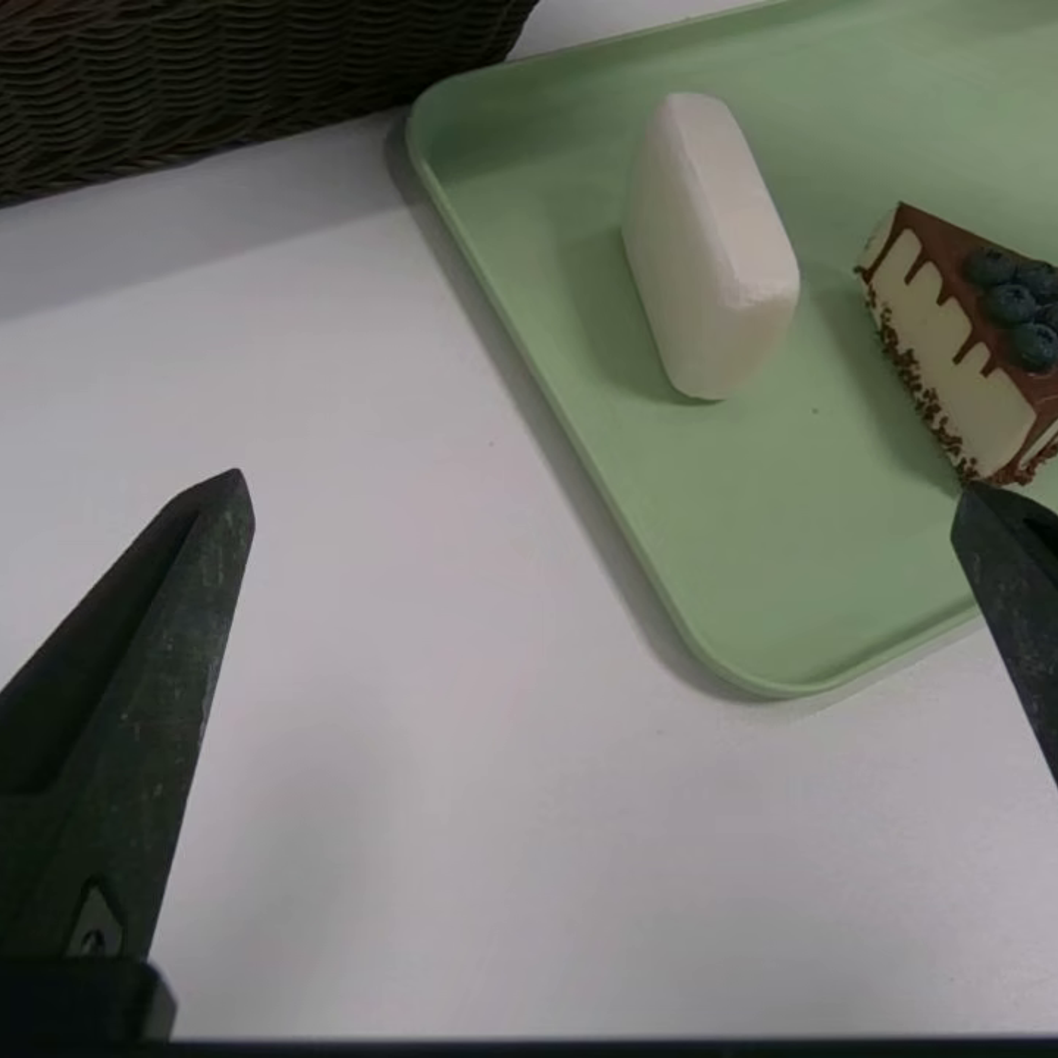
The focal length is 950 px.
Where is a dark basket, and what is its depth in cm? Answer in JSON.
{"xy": [2, 100], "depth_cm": 28.1}
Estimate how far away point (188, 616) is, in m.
0.102
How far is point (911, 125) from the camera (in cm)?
39.7
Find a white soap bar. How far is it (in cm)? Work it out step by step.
Location: (707, 240)
Opposite edges: (659, 107), (751, 375)
Size in pixels = sqrt((751 - 659)^2 + (375 - 107)^2) = 283 px
True size ≈ 9.0 cm
Distance = focal length * true size / size in pixels = 950 * 9.0 / 283 = 30.2 cm
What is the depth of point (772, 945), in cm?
25.0
